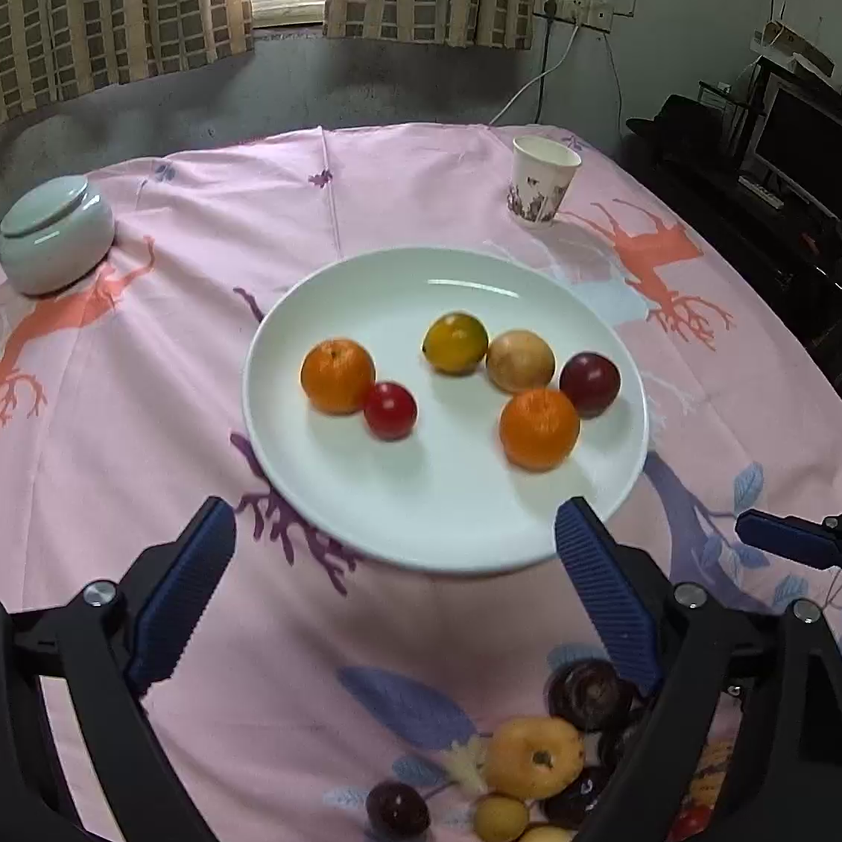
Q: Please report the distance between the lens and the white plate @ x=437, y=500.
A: 24.6 cm
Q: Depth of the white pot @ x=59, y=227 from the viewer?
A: 33.3 cm
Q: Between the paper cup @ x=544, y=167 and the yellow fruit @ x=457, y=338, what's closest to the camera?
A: The yellow fruit
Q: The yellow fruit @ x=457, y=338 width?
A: 3.8 cm
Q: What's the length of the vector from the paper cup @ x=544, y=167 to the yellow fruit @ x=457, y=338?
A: 22.5 cm
